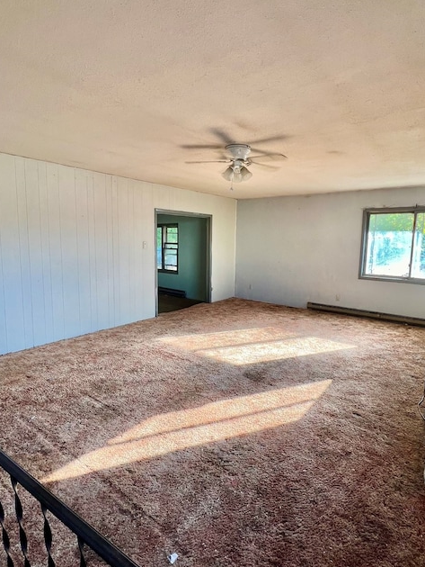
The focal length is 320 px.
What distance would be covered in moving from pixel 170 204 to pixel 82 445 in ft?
14.8

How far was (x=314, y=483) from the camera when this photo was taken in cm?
197

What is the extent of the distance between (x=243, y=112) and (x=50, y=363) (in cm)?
337

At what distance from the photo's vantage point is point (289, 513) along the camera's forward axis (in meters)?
1.77

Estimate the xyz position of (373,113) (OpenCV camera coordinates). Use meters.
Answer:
(1.18, -1.25, 2.26)

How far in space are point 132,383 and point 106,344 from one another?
4.49ft

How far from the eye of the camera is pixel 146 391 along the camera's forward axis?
3.12 meters

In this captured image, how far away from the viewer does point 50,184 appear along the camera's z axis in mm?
4231

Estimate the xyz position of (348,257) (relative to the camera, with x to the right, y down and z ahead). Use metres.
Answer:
(2.63, -0.51, 6.07)

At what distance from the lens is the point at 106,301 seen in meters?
5.14

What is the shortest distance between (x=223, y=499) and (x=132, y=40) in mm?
2458

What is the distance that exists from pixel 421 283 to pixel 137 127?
5.15 m

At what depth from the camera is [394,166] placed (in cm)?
387

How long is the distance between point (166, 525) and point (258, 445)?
862mm

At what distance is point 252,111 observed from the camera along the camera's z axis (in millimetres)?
2261

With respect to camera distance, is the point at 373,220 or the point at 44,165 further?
the point at 373,220

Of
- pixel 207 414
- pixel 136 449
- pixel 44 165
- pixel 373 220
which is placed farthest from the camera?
pixel 373 220

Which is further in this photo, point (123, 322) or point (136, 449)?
point (123, 322)

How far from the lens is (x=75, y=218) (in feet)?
14.9

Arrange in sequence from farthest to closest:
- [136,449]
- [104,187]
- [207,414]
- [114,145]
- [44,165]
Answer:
[104,187]
[44,165]
[114,145]
[207,414]
[136,449]

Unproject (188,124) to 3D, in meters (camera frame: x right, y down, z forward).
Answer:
(-0.20, -1.30, 2.54)

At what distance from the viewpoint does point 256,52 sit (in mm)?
1542

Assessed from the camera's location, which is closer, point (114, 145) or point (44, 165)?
point (114, 145)
